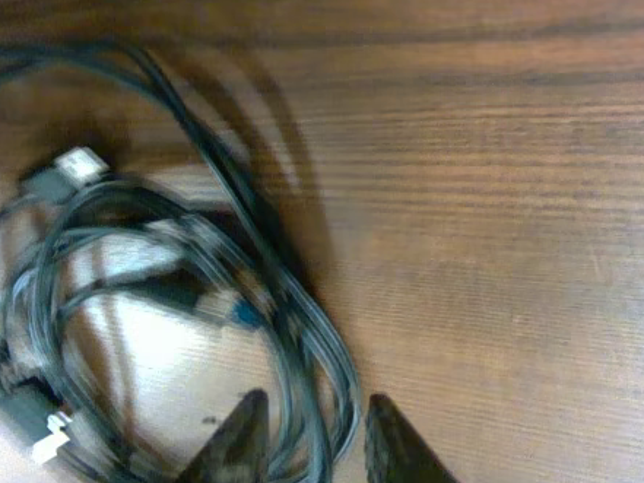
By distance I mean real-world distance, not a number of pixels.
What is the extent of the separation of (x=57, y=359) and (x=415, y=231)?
14.5 centimetres

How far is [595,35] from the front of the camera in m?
0.084

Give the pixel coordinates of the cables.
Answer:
[170, 289]

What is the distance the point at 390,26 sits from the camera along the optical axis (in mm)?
96

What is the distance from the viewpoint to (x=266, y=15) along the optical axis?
10.4 centimetres

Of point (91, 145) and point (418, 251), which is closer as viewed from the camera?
point (418, 251)

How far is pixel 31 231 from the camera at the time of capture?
160 millimetres

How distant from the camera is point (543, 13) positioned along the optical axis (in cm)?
8.5

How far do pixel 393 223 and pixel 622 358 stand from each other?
58 mm

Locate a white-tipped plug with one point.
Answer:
(44, 435)

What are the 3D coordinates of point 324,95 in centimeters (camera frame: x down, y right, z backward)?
(-3.3, 0.1, -10.6)

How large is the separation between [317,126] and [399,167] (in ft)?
0.069

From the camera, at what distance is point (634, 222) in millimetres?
92

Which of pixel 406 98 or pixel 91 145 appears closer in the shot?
pixel 406 98

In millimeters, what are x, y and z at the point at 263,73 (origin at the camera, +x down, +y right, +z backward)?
(-39, -13, -109)

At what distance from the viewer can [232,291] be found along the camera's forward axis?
13.0 centimetres

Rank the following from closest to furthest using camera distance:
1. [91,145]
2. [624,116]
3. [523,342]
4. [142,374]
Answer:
[624,116] < [523,342] < [91,145] < [142,374]

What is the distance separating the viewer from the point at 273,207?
0.121m

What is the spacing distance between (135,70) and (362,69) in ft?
0.200
